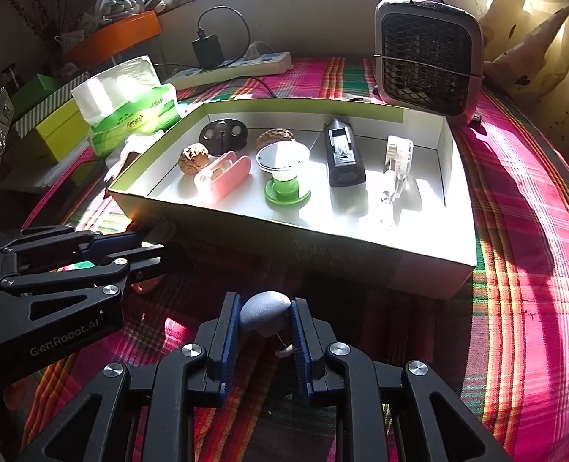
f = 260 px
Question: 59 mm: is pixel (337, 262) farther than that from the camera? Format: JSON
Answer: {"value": true}

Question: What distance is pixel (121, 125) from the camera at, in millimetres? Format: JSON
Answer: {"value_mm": 273}

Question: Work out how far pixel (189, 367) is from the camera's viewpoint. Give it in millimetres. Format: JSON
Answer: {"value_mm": 68}

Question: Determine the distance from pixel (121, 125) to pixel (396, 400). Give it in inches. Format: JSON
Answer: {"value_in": 14.8}

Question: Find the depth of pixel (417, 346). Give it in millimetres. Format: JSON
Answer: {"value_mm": 107}

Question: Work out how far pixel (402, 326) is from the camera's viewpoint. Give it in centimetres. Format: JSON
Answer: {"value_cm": 11.6}

